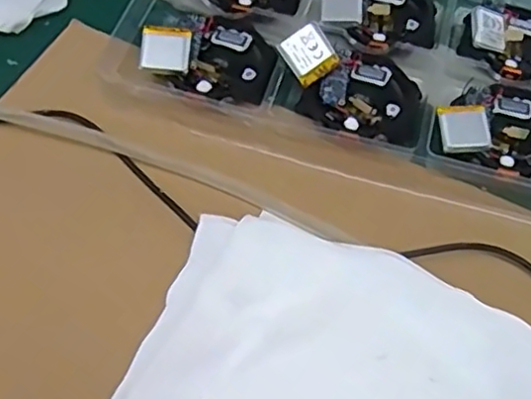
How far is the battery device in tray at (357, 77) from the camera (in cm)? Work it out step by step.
Edges: (277, 48), (420, 113)
Physical size ≈ 7.2 cm
Size in the image = √((420 − 277)² + (113 − 48)²) = 157 px
Focal length ≈ 640 px
Distance = focal length × physical size ÷ size in the image = 640 × 7.2 ÷ 157 = 29.4 cm
